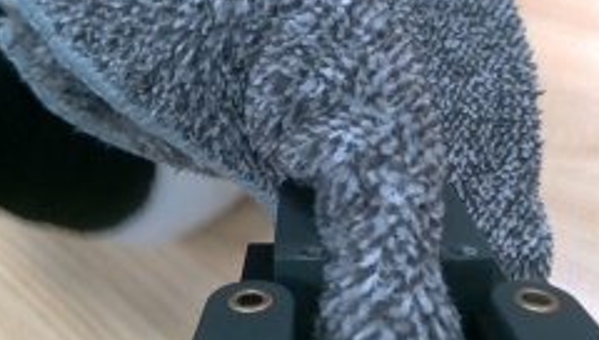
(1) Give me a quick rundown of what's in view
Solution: A fluffy grey cloth fills most of the view, with a fold of it hanging down between black gripper parts at the bottom. Behind it is a light wood-look surface, and there's a blurry black and white object on the left.
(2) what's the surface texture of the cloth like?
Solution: It's fluffy, with short tufted fibres in mixed lighter and darker grey.
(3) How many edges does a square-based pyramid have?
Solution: 8 edges
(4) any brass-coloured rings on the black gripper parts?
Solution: Yes, one on each side.
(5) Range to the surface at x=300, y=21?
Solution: 9.4 cm
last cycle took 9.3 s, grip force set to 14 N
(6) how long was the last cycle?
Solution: 9.3 s
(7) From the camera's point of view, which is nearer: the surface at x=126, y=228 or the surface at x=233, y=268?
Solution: the surface at x=126, y=228
